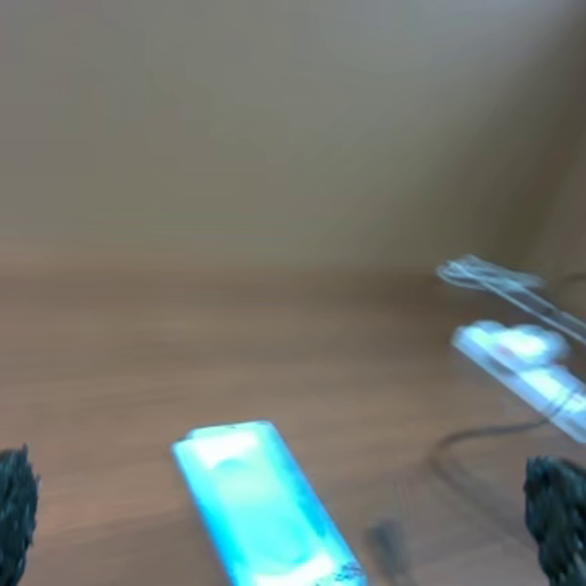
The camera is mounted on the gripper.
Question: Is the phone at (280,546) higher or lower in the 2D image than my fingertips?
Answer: Lower

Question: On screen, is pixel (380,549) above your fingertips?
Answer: No

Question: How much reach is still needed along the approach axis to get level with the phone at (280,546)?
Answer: Approximately 15.4 cm

